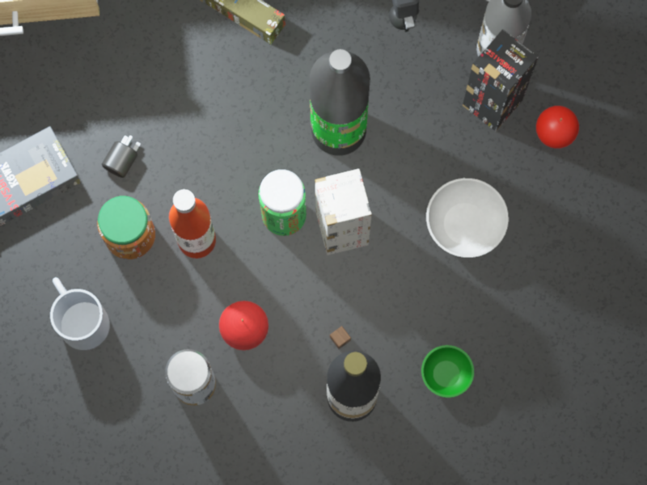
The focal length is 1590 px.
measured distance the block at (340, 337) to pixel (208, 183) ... 1 foot
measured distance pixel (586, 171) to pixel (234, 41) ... 2 feet
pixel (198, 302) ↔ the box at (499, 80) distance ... 2 feet
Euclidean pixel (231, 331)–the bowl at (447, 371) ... 1 foot
